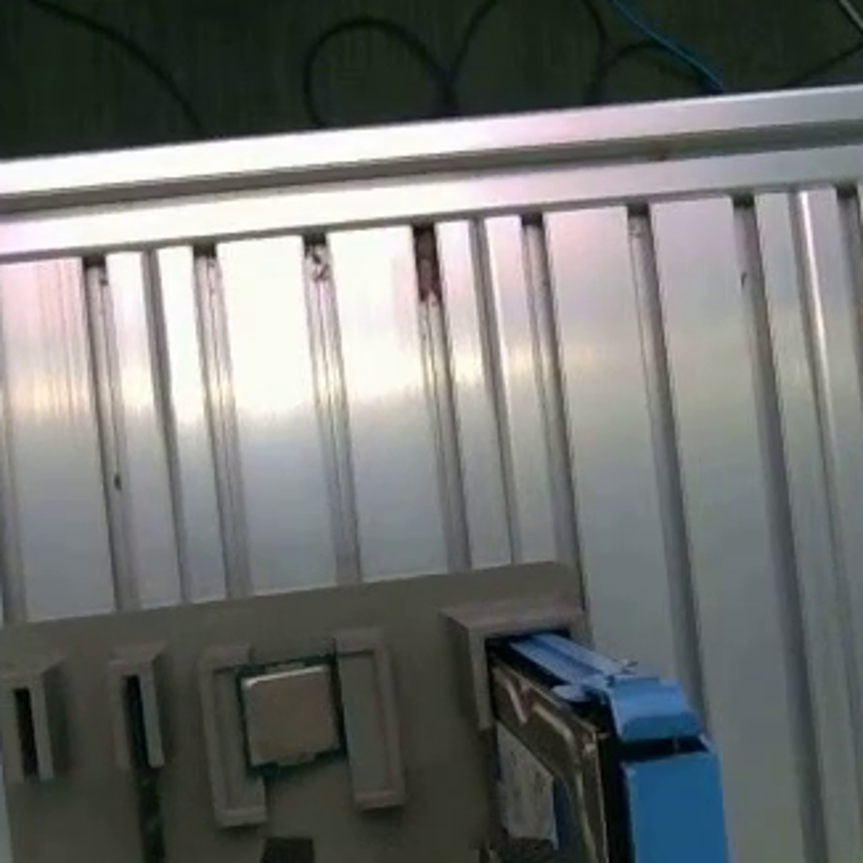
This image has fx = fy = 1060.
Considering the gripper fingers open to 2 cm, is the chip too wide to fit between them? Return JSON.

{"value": true}

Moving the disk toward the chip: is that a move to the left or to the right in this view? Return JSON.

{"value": "left"}

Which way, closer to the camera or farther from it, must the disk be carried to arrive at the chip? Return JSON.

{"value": "farther"}

